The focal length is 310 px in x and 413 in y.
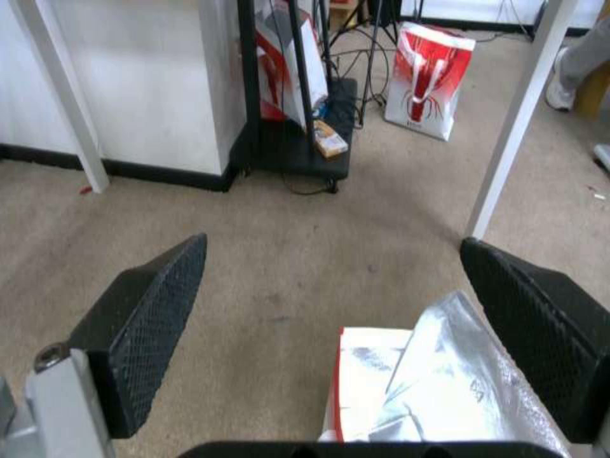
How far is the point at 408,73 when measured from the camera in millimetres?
1271

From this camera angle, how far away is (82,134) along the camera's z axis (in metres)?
0.962

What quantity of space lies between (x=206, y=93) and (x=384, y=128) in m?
0.800

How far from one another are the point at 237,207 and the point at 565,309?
986mm

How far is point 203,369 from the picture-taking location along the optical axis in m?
0.673

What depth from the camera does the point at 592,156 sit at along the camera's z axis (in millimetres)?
1286

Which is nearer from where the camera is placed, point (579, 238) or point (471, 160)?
point (579, 238)

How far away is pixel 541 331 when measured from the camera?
0.081 m

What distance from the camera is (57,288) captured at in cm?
80.0

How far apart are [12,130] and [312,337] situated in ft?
3.993

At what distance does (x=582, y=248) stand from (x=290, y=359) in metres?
0.937

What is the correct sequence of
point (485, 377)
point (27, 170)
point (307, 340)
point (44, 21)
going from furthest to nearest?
1. point (27, 170)
2. point (44, 21)
3. point (307, 340)
4. point (485, 377)

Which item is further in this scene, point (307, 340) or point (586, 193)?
point (586, 193)

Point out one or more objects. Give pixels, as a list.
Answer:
- foil (438, 387)

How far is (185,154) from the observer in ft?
3.363

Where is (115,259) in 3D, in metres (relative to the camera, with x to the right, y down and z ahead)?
(-0.540, 0.062, 0.869)

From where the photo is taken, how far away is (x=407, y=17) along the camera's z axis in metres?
2.534

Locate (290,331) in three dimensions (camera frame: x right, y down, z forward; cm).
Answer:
(-3.6, 18.3, 73.9)
